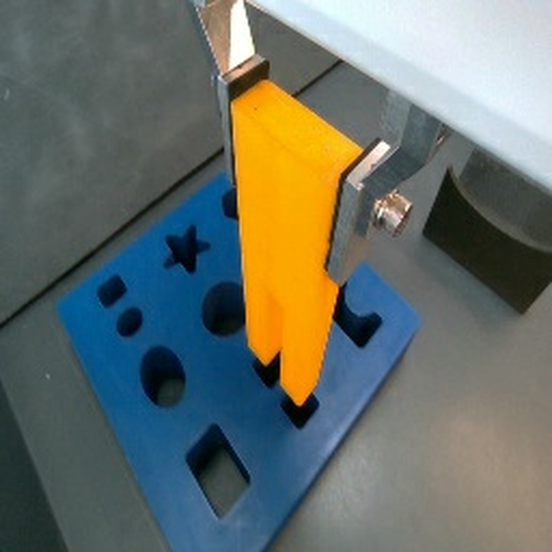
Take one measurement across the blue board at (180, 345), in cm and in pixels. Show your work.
Physical size ≈ 23.6 cm
Edge pixels: (89, 281), (332, 451)
Size in the image = √((332 - 89)² + (451 - 281)²) = 297 px
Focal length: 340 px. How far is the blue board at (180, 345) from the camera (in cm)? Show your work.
Distance from the camera = focal length · physical size / size in the image = 340 · 23.6 / 297 = 27.0 cm
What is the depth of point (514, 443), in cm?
28.6
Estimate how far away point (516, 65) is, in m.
0.060
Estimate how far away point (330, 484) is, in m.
0.273
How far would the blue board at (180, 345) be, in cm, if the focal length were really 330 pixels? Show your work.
Distance from the camera = focal length · physical size / size in the image = 330 · 23.6 / 297 = 26.2 cm
